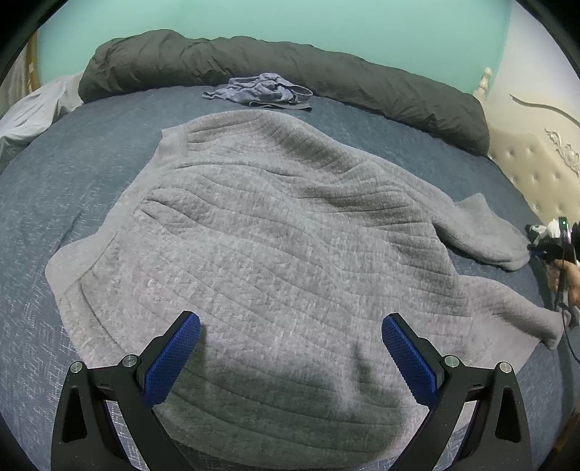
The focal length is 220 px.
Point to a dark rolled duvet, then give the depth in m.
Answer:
(290, 69), 0.540 m

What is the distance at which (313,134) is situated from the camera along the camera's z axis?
253 millimetres

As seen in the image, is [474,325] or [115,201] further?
[115,201]

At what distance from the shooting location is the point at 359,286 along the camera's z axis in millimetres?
181

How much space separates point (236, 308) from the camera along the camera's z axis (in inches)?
5.55

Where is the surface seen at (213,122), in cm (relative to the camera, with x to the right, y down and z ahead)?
(-11.1, -17.8, 27.2)

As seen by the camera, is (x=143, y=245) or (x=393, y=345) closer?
(x=393, y=345)

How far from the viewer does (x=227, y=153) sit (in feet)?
0.787

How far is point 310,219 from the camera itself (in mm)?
208

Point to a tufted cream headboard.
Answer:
(537,170)

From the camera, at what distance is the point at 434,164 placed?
0.499 meters

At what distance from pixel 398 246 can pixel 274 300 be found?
127mm

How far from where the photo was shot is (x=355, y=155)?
23.2 centimetres

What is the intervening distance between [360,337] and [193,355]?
120 millimetres

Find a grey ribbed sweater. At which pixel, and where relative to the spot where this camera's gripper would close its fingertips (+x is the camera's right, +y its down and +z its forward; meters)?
[276, 246], offset (-0.011, -0.035, 0.046)

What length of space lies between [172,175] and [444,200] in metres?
0.390

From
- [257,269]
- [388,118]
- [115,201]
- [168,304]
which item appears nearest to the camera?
[168,304]

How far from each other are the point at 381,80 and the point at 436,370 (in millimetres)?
905

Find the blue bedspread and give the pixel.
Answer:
(65, 188)

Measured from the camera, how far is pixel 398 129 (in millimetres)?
618

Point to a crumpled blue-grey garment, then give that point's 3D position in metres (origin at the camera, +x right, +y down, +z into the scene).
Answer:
[261,91], at (-0.069, -0.373, 0.438)

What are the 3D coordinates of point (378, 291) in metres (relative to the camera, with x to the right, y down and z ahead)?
(0.075, 0.038, 0.177)
